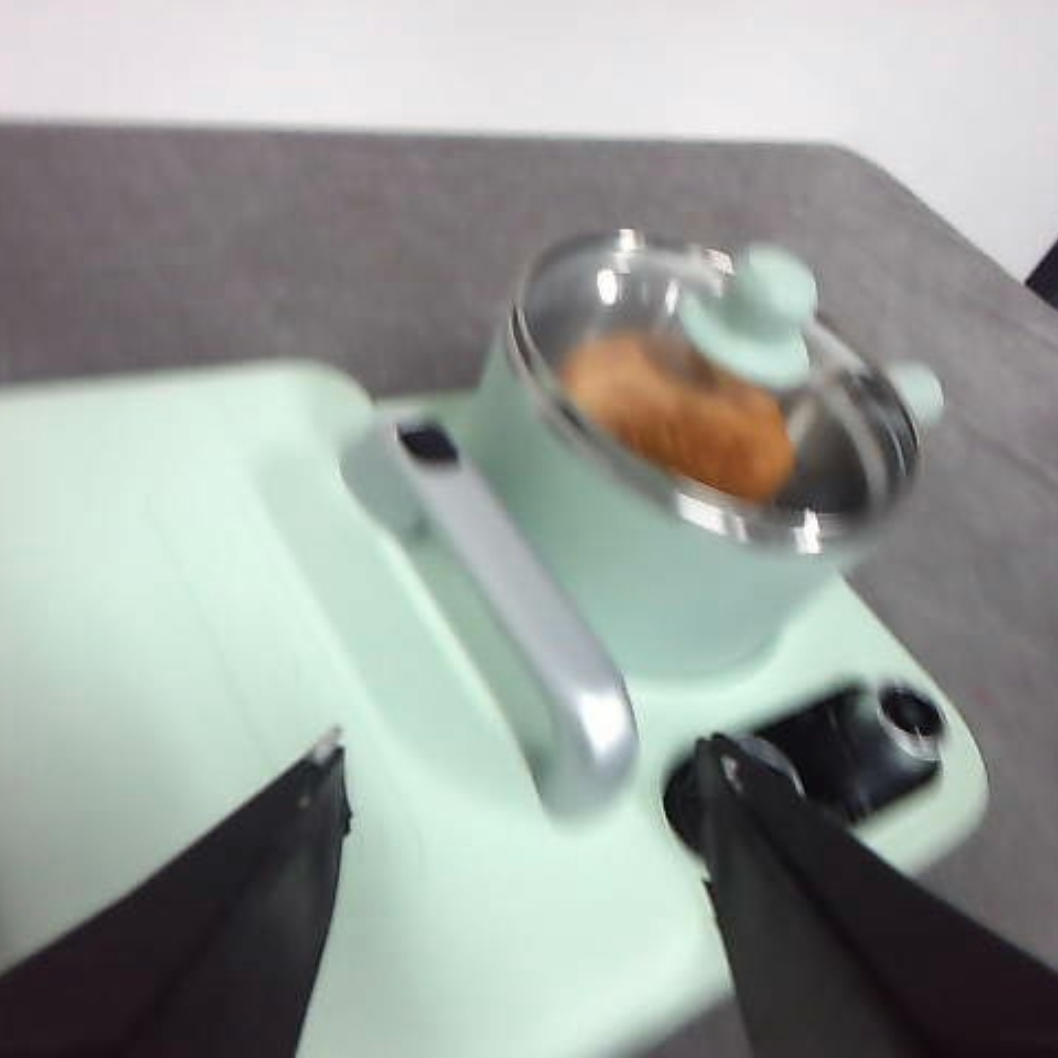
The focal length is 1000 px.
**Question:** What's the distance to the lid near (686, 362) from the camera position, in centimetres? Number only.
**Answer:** 35.5

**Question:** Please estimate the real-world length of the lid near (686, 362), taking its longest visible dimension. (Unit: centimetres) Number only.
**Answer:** 15.1

